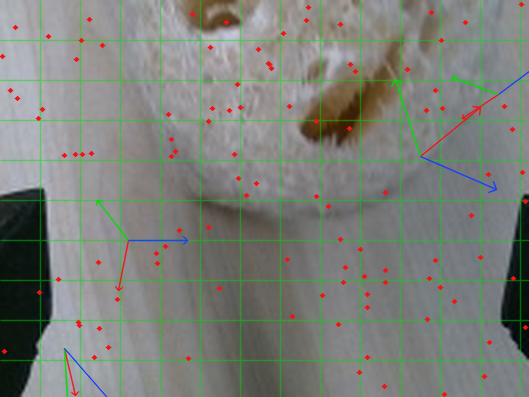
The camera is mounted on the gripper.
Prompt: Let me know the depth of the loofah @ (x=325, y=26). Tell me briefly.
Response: That's 92 mm.

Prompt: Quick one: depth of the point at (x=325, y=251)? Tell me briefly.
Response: It's roughly 168 mm from the lens.

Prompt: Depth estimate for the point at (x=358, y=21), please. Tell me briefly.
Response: Approximately 92 mm.

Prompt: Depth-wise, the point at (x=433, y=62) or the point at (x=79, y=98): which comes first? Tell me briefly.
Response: The point at (x=433, y=62) is nearer.

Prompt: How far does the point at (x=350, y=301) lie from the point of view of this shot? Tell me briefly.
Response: The camera is 167 mm from the point at (x=350, y=301).

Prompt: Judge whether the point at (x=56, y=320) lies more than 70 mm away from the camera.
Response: yes

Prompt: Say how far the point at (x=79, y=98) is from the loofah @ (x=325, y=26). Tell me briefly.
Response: About 99 mm, straight-line.

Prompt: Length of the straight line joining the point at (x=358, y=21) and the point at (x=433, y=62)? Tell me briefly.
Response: It's about 14 mm.

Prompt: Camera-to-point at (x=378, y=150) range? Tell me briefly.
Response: Depth: 98 mm.

